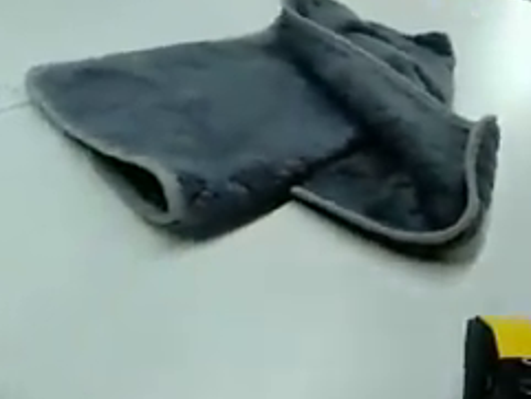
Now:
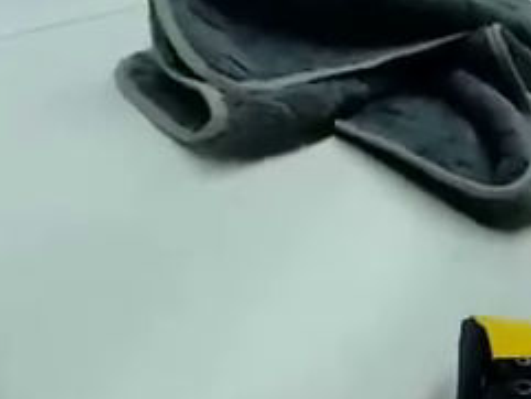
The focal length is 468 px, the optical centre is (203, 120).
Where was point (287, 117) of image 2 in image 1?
[241, 195]
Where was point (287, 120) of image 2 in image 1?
[241, 197]
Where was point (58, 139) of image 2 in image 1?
[37, 217]
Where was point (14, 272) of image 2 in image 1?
out of view
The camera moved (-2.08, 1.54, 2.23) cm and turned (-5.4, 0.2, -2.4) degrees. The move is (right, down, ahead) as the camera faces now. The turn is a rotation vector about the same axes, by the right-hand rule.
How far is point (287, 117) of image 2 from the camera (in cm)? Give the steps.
Match in image 1: (241, 195)
Lens distortion: small
Without the rotation = (241, 195) rotated by (5.4, -0.2, 2.4) degrees = (237, 152)
Shift in x = 237 - 287 = -50 px
Pixels from centre = 237 - 203 = 34 px
Depth = (focal length × move right - pixels from centre × move ahead) / shift = (468 × (-2.08) - 34 × 2.23) / (-50) = (-973.44 - 75.82) / (-50) = -1049.26 / (-50) = 21.0 cm
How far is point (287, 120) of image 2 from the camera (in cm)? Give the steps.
Match in image 1: (241, 197)
Lens distortion: small
Without the rotation = (241, 197) rotated by (5.4, -0.2, 2.4) degrees = (237, 154)
Shift in x = 237 - 287 = -50 px
Pixels from centre = 237 - 203 = 34 px
Depth = (focal length × move right - pixels from centre × move ahead) / shift = (468 × (-2.08) - 34 × 2.23) / (-50) = (-973.44 - 75.82) / (-50) = -1049.26 / (-50) = 21.0 cm
